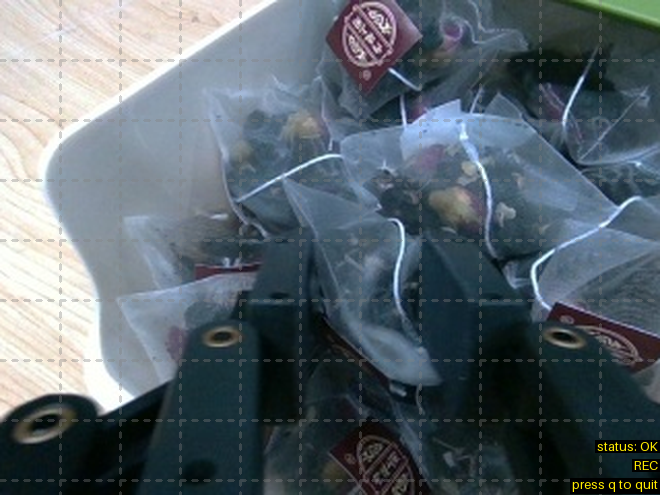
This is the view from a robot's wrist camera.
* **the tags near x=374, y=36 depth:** 110 millimetres
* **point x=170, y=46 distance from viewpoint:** 317 millimetres
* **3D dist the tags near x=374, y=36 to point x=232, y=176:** 51 millimetres
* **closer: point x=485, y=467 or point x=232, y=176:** point x=485, y=467
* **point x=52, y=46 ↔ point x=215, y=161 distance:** 271 millimetres
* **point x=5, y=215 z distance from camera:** 215 millimetres
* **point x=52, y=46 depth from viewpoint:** 307 millimetres
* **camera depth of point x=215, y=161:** 125 millimetres
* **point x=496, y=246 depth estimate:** 86 millimetres
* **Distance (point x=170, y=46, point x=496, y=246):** 309 millimetres
